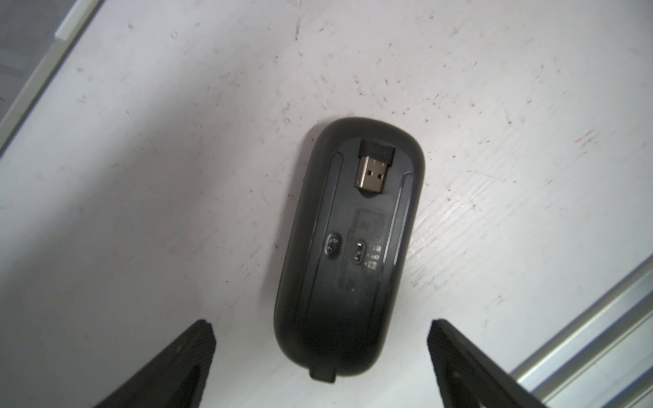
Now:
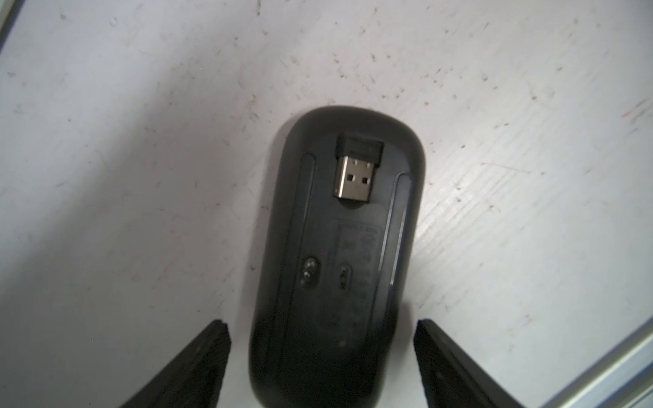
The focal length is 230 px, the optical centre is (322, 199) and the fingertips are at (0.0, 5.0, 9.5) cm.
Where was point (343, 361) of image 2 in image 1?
[355, 317]
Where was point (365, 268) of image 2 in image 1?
[376, 244]
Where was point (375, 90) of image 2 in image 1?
[386, 107]
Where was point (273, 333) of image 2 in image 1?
[301, 292]
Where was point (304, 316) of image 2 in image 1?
[327, 280]
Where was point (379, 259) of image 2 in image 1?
[387, 237]
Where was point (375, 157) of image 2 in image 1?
[389, 159]
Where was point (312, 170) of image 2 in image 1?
[339, 165]
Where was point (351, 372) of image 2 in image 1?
[360, 326]
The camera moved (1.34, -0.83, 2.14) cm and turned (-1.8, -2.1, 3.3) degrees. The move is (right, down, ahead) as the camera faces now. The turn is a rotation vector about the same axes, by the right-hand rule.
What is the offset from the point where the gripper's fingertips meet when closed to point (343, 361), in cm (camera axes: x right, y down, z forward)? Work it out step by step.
Match in image 1: (355, 317)
Lens distortion: small
With the camera's turn undone = (355, 317) rotated by (1.8, 2.1, -3.3) degrees = (370, 306)
Disparity in y = 306 - 361 = -55 px
Pixels from centre = 306 - 199 = 107 px
Depth = (focal length · move down - pixels from centre · move ahead) / disparity = (230 · (-0.83) - 107 · 2.14) / (-55) = (-190.9 - 228.98) / (-55) = -419.88 / (-55) = 7.6 cm
Right of the camera ≈ 0.7 cm
Down from the camera ≈ 5.1 cm
Offset = (right, down, depth) - fingertips = (0.7, 5.1, 7.6) - (0.0, 5.0, 9.5) = (0.7, 0.1, -1.9) cm
Would closing now pinch that exact spot? yes
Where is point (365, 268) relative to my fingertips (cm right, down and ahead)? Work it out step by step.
Match in image 1: (376, 244)
Lens distortion: small
With the camera's turn undone = (376, 244) rotated by (1.8, 2.1, -3.3) degrees = (387, 234)
Disparity in y = 234 - 268 = -34 px
Pixels from centre = 234 - 199 = 35 px
Depth = (focal length · move down - pixels from centre · move ahead) / disparity = (230 · (-0.83) - 35 · 2.14) / (-34) = (-190.9 - 74.9) / (-34) = -265.8 / (-34) = 7.8 cm
Right of the camera ≈ 1.5 cm
Down from the camera ≈ 2.2 cm
Offset = (right, down, depth) - fingertips = (1.5, 2.2, 7.8) - (0.0, 5.0, 9.5) = (1.5, -2.8, -1.7) cm
Would closing now pinch that exact spot? no
